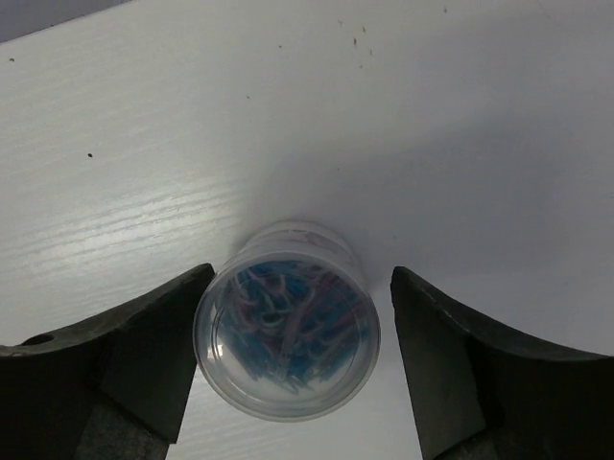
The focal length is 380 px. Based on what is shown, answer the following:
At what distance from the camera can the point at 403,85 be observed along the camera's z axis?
0.502 ft

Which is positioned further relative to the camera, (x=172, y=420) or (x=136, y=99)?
(x=136, y=99)

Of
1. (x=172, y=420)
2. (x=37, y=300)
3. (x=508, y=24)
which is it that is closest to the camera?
(x=172, y=420)

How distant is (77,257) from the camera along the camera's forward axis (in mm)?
167

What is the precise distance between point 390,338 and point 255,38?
142 millimetres

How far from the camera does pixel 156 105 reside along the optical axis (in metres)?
0.154

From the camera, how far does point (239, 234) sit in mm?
165

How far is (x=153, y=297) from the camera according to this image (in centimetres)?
10.6

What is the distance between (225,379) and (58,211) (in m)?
0.110

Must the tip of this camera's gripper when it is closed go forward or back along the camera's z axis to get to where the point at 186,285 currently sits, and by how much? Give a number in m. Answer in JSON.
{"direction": "back", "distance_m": 0.028}

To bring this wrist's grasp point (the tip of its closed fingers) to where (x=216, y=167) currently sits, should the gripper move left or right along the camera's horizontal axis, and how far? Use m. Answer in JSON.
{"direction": "left", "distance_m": 0.036}

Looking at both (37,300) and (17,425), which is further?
(37,300)

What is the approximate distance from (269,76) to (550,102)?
0.117m

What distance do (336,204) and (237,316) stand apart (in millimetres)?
69

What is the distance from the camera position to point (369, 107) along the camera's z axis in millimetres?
155

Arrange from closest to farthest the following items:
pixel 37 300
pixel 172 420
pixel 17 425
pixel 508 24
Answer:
pixel 17 425, pixel 172 420, pixel 508 24, pixel 37 300

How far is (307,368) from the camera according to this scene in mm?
116

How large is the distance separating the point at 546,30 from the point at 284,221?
0.132 meters

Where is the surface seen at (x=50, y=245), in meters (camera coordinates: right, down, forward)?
(-0.117, 0.008, 0.166)

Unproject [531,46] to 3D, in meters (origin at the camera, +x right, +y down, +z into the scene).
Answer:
(0.087, -0.073, 0.150)

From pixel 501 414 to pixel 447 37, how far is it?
14.1 centimetres

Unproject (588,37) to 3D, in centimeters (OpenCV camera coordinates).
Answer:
(11.0, -7.7, 15.0)

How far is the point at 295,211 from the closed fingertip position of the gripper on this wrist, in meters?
0.029

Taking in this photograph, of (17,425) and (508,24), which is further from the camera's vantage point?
(508,24)

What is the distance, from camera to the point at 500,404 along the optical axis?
0.062m

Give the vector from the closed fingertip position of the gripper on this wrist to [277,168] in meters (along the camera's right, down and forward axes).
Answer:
(-0.010, -0.044, 0.010)

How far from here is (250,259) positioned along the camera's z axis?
11.3 cm
